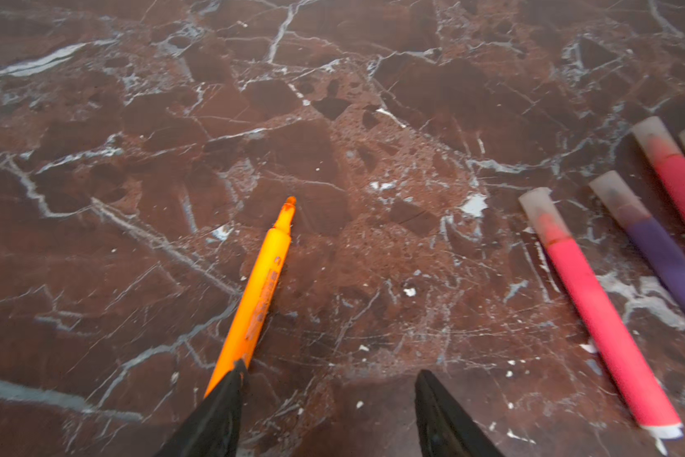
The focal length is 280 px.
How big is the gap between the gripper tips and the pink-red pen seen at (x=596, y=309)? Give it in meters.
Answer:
0.166 m
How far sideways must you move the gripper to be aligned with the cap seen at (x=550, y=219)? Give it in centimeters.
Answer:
14.5 cm to the right
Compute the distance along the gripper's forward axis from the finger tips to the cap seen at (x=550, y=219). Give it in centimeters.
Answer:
10.0 cm
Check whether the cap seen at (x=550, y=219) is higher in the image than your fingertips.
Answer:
yes
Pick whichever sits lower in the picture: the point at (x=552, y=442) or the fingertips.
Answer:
the point at (x=552, y=442)
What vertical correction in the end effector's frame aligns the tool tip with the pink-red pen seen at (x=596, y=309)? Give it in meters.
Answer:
0.022 m down
